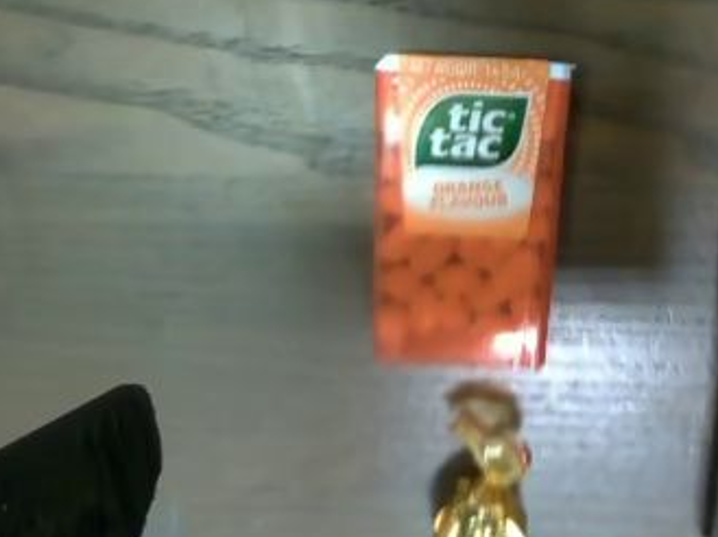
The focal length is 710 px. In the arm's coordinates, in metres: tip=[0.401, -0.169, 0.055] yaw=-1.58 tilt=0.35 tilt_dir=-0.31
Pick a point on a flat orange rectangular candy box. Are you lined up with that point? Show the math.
Flat orange rectangular candy box: pixel (465, 208)
Going straight down, the gripper lands at: (453, 318)
Error right in the picture ~ 0.002 m
Error up in the picture ~ 0.023 m
Picture right, in the arm's axes = (cos(yaw), sin(yaw)) = (cos(-1.58), sin(-1.58)) = (-0.009, -1.000)
Picture up, in the arm's axes = (-sin(yaw), cos(yaw)) = (1.000, -0.009)
Move = error right * picture right + error up * picture up = 0.002 * (-0.009, -1.000) + 0.023 * (1.000, -0.009) = (0.023, -0.002) m
New position = tip + move = (0.401, -0.169) + (0.023, -0.002) = (0.424, -0.171) m
Distance to move = sqrt(0.023**2 + (-0.002)**2) = 0.023 m
Lined up (within 0.02 m)? 0.023 >= 0.02, so no
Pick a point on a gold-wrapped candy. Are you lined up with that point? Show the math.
Gold-wrapped candy: pixel (483, 492)
Going straight down, the gripper lands at: (453, 318)
Error right in the picture ~ 0.007 m
Error up in the picture ~ -0.044 m
Picture right, in the arm's axes = (cos(yaw), sin(yaw)) = (cos(-1.58), sin(-1.58)) = (-0.009, -1.000)
Picture up, in the arm's axes = (-sin(yaw), cos(yaw)) = (1.000, -0.009)
Move = error right * picture right + error up * picture up = 0.007 * (-0.009, -1.000) + (-0.044) * (1.000, -0.009) = (-0.044, -0.007) m
New position = tip + move = (0.401, -0.169) + (-0.044, -0.007) = (0.357, -0.176) m
Distance to move = sqrt((-0.044)**2 + (-0.007)**2) = 0.045 m
Lined up (within 0.02 m)? 0.045 >= 0.02, so no
